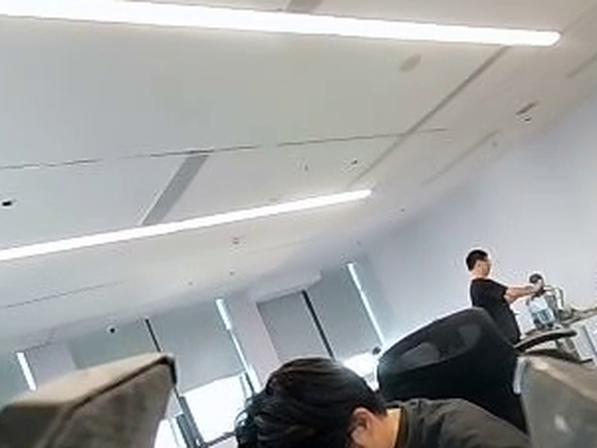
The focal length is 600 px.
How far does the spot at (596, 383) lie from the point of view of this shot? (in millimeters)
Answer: 77
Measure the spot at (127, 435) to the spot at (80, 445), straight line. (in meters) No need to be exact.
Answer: 0.01
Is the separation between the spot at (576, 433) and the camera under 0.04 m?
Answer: no
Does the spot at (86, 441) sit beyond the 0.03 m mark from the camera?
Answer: yes
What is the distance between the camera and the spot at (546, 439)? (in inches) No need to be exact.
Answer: 3
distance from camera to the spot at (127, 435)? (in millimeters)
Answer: 80
